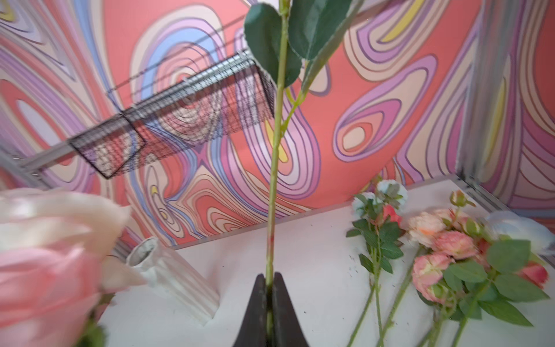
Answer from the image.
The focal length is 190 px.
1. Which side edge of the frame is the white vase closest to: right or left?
left
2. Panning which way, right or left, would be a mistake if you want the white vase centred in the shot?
right
